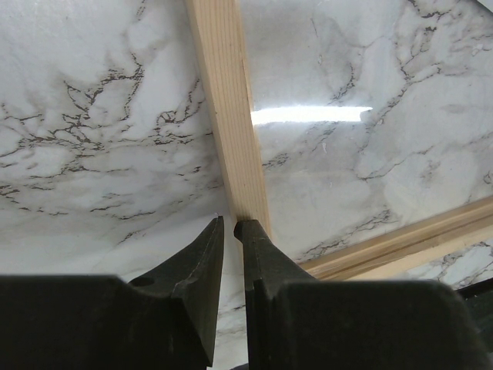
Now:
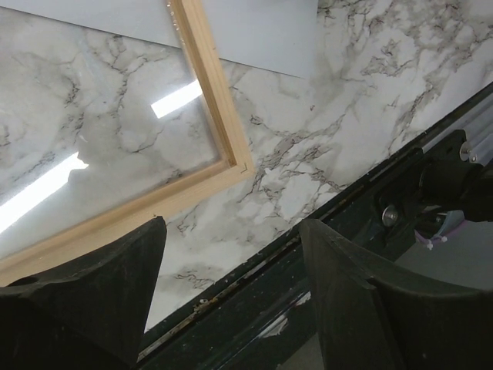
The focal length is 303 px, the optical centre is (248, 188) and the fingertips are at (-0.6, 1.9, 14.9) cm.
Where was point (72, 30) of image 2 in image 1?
[391, 4]
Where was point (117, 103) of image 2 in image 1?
[380, 116]
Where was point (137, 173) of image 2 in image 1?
[350, 203]
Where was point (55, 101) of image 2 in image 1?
[323, 92]
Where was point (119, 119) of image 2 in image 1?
[370, 135]
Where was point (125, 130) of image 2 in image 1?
[369, 151]
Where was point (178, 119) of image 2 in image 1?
[423, 153]
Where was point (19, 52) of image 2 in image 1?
[321, 15]
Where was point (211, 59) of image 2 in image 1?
out of view
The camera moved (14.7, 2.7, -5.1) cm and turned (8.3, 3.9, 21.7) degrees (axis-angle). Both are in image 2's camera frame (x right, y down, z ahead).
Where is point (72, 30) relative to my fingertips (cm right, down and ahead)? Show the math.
Same point in image 1: (391, 4)
Lens distortion: small
Without the rotation = (391, 4) rotated by (-8.3, -3.9, -21.7) degrees = (295, 31)
Disparity in x = 295 - 72 = 223 px
Pixels from centre = 295 - 248 = 47 px
Depth = (focal length * move right - pixels from centre * move ahead) / disparity = (303 * 14.7 - 47 * (-5.1)) / 223 = (4454.1 - (-239.7)) / 223 = 4693.8 / 223 = 21.0 cm
Right of the camera ~ -12.4 cm
Down from the camera ~ -11.1 cm
Offset = (right, down, depth) - fingertips = (-12.4, -11.1, 21.0) - (-0.6, 1.9, 14.9) = (-11.8, -13.0, 6.1) cm
Between the fingers? no
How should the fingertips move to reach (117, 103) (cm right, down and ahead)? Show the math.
Same point in image 1: (380, 116)
Lens distortion: small
Without the rotation = (380, 116) rotated by (-8.3, -3.9, -21.7) degrees = (327, 124)
Disparity in x = 327 - 117 = 210 px
Pixels from centre = 327 - 248 = 79 px
Depth = (focal length * move right - pixels from centre * move ahead) / disparity = (303 * 14.7 - 79 * (-5.1)) / 210 = (4454.1 - (-402.9)) / 210 = 4857 / 210 = 23.1 cm
Right of the camera = (x - centre x) * depth / focal length = (117 - 248) * 23.1 / 303 = -10.0 cm
Down from the camera = (y - centre y) * depth / focal length = (103 - 188) * 23.1 / 303 = -6.5 cm
Offset = (right, down, depth) - fingertips = (-10.0, -6.5, 23.1) - (-0.6, 1.9, 14.9) = (-9.4, -8.4, 8.2) cm
Between the fingers? no
